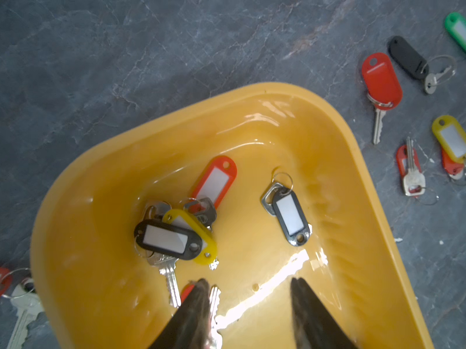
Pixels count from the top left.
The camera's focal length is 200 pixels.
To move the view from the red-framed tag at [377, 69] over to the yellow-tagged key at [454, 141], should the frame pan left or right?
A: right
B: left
A

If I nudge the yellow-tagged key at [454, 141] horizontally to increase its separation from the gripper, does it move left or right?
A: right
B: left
A

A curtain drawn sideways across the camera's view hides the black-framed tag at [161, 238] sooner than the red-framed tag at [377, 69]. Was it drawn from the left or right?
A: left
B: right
A

